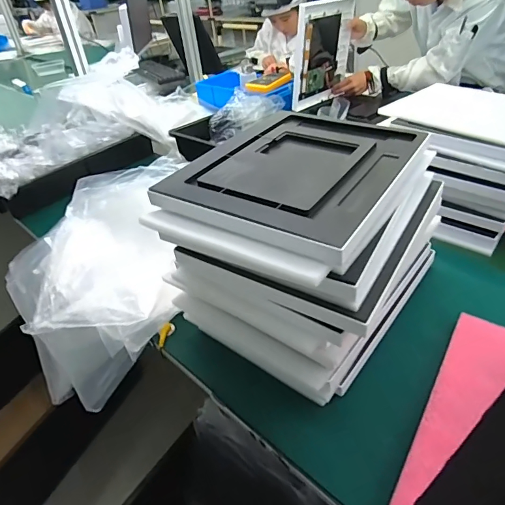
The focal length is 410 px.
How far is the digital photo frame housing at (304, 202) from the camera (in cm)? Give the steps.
Edges: (150, 187), (354, 261)
Physical size ≈ 28.5 cm
Size in pixels = √((354 - 150)² + (261 - 187)²) = 217 px
Distance = focal length · physical size / size in pixels = 410 · 28.5 / 217 = 53.8 cm
